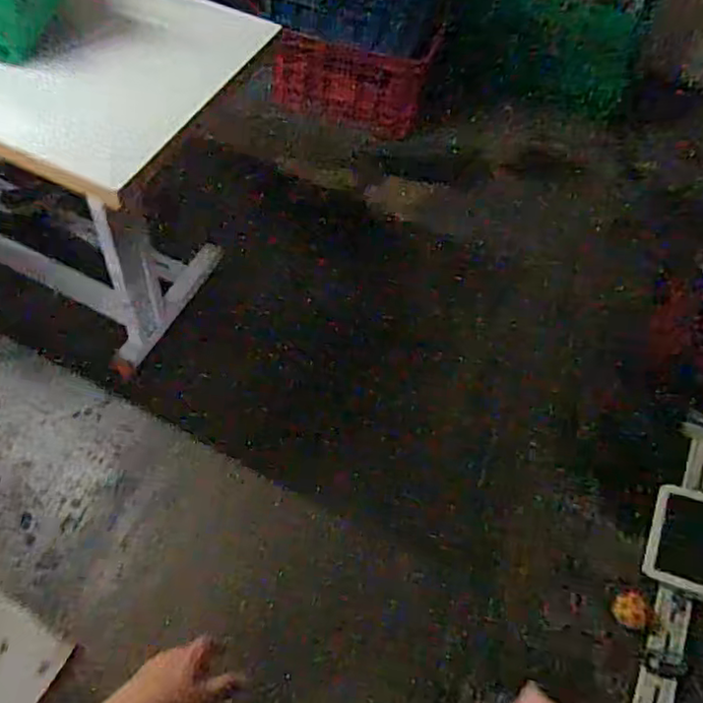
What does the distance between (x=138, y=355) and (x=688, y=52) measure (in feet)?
7.016

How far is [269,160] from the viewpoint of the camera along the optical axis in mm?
1366

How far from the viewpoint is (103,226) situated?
1.282 m

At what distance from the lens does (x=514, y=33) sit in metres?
2.341

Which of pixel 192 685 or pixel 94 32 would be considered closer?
pixel 192 685

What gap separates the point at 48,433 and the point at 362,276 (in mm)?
836

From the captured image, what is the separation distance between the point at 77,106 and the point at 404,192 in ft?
2.401

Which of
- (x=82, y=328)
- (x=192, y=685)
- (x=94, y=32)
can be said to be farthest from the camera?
(x=82, y=328)

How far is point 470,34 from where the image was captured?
2.404 meters

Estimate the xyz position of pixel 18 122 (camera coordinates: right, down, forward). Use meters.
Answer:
(-0.696, -0.480, 1.237)

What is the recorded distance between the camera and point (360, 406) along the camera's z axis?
1316 millimetres

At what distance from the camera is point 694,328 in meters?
1.267

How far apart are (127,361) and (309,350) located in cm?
47.1

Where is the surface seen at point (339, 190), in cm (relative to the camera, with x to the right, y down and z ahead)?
(-3.2, -36.5, 141.8)

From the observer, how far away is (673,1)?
2226 millimetres

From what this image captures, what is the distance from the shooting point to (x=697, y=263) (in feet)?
4.933

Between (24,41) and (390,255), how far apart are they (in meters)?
0.859

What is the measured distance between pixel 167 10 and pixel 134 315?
66.1 centimetres

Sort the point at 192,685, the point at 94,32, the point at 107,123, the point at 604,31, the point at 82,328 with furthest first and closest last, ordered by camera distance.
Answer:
the point at 604,31 > the point at 82,328 > the point at 107,123 > the point at 94,32 > the point at 192,685

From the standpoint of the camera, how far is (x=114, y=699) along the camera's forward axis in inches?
19.13

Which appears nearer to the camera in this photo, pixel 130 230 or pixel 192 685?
pixel 192 685

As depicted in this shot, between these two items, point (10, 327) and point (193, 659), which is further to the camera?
point (10, 327)

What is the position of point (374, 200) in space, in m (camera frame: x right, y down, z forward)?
(0.047, -0.347, 1.446)
